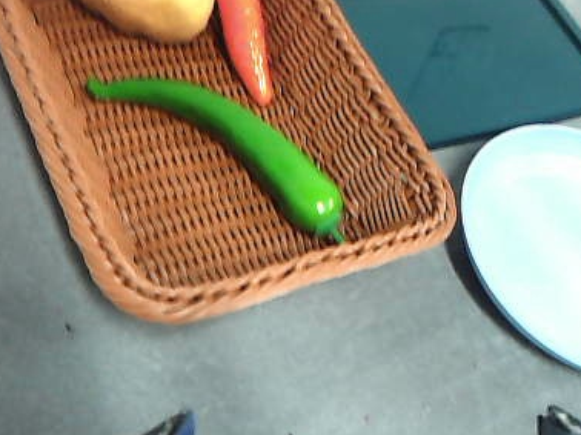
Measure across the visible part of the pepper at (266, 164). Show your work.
Real size ≈ 14.3 cm
Opposite edges: (133, 78), (342, 213)
Size in the image = sqrt((342 - 133)^2 + (213 - 78)^2) = 249 px
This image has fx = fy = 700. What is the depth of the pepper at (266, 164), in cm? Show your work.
Depth = focal length * real size / size in the image = 700 * 14.3 / 249 = 40.2 cm
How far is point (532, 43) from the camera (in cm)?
58.1
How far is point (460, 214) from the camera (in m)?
0.463
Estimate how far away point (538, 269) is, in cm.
46.1
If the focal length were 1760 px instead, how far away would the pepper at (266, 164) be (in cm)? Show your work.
Depth = focal length * real size / size in the image = 1760 * 14.3 / 249 = 101.1 cm
